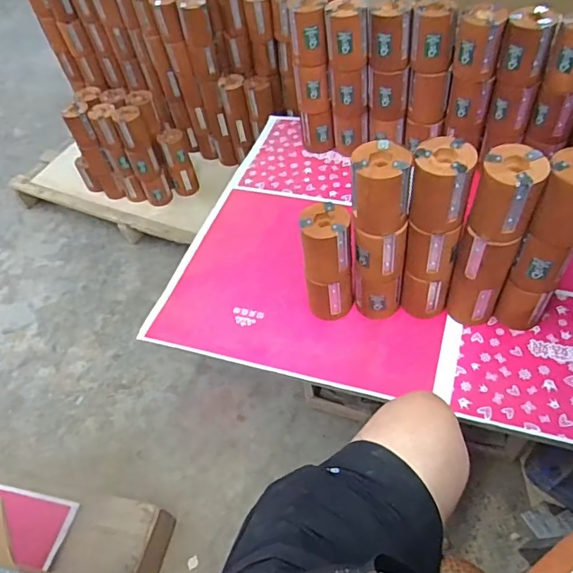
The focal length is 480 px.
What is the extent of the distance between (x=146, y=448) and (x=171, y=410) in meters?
0.112

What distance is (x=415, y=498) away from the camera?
0.497 metres

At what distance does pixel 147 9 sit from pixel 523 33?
1041mm

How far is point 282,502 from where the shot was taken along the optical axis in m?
0.512

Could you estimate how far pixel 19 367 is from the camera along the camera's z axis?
4.571 feet

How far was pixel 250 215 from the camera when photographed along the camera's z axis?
3.404ft

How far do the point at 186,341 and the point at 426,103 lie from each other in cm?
65.4

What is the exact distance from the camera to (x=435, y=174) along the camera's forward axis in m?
0.583

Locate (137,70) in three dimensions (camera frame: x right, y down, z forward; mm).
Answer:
(-468, -680, 1614)

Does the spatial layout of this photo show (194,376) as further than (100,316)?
No

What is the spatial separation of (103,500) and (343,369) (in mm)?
627

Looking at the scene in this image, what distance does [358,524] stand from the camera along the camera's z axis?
0.457m

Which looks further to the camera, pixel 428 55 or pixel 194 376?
pixel 194 376

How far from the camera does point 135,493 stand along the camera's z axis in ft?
3.721

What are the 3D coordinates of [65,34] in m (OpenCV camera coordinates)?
(-0.684, -0.783, 1.611)

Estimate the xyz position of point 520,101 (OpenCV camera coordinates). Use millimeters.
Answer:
(429, -338, 883)

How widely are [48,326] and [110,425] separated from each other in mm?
398

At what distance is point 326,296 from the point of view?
30.88 inches

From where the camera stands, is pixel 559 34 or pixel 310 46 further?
pixel 310 46

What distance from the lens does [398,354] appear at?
30.63 inches

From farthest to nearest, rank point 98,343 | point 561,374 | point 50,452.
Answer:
point 98,343
point 50,452
point 561,374

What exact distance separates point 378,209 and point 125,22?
1220 mm

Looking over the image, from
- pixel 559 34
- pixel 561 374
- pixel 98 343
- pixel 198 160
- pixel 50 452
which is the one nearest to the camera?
pixel 561 374
